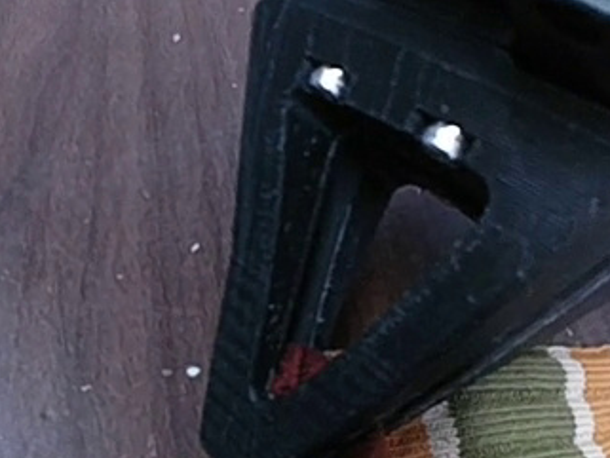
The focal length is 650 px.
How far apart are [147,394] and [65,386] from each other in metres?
0.016

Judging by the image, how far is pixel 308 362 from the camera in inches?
4.03

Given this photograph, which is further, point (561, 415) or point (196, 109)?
point (196, 109)

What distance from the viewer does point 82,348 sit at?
120 mm

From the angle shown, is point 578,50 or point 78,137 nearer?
point 578,50

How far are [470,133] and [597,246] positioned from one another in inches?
0.84

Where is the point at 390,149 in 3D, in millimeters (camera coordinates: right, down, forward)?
(13, -12, 98)

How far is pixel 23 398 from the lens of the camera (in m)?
0.111

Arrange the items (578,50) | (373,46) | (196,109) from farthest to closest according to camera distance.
(196,109)
(373,46)
(578,50)

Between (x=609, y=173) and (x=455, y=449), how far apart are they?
0.081 metres

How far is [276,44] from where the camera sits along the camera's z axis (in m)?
0.096

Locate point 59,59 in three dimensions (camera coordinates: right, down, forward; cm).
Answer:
(-6.5, -4.6, 16.0)

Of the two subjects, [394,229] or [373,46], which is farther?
[394,229]

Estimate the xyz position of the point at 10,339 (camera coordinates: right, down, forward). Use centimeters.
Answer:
(-5.8, 2.1, 11.6)

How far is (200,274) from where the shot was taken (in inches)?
5.36

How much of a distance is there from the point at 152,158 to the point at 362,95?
0.076 metres

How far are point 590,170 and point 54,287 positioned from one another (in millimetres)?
103

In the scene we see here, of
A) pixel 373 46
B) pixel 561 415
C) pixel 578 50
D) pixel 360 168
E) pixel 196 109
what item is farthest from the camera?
pixel 196 109

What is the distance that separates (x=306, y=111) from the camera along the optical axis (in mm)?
97

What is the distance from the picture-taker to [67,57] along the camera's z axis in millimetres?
161

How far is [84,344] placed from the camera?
0.394 ft

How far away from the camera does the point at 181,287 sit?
5.24 inches
